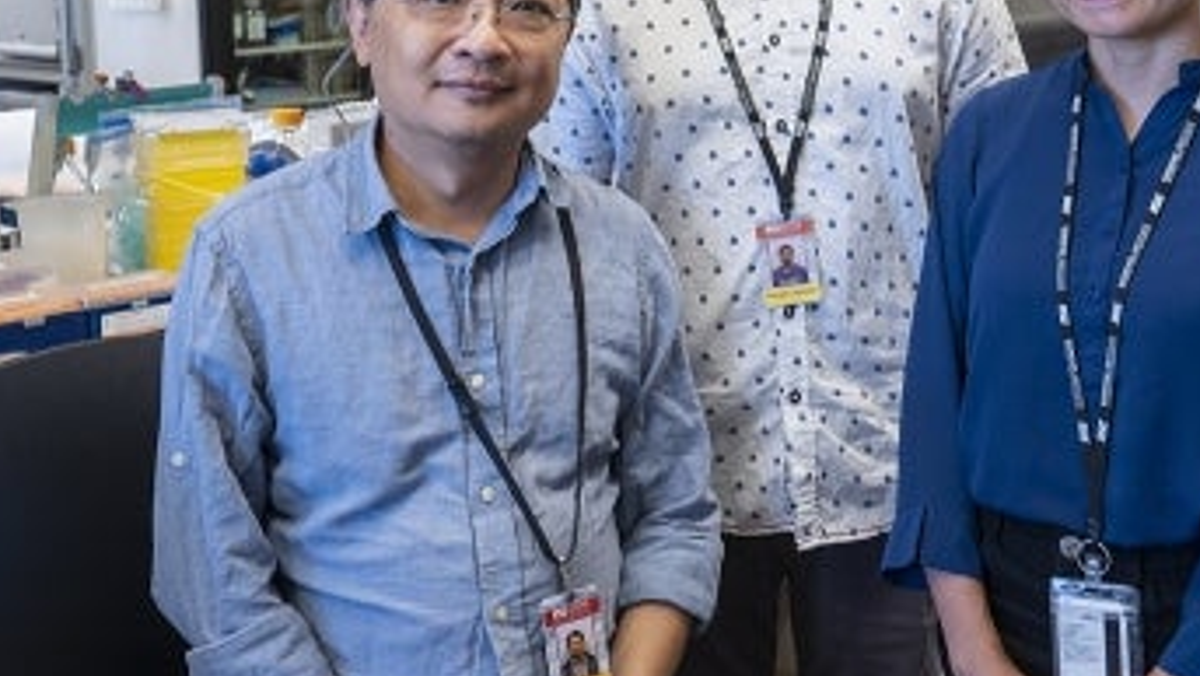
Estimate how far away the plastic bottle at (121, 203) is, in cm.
204.4
